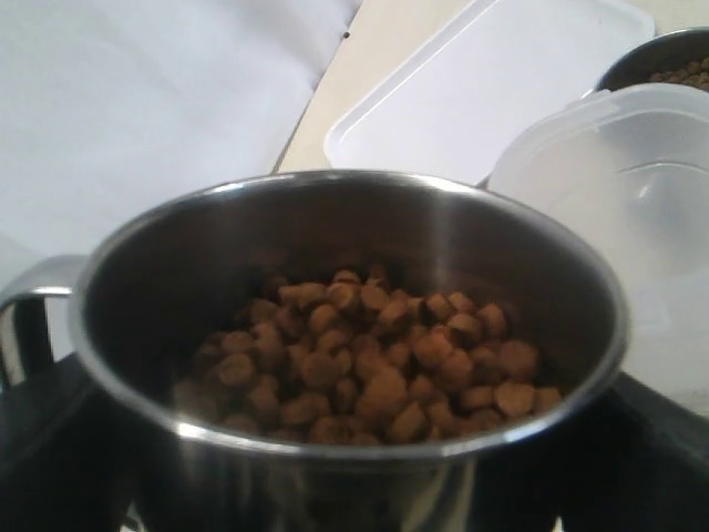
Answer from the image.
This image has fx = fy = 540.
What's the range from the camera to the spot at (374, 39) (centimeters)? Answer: Maybe 61.7 centimeters.
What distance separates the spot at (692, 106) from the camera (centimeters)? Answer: Depth: 17.3 centimeters.
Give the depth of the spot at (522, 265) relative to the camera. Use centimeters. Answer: The camera is 11.8 centimeters from the spot at (522, 265).
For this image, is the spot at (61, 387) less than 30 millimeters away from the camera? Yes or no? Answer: No
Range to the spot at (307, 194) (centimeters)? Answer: I'd say 13.5 centimeters.
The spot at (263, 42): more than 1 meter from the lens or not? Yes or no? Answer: No
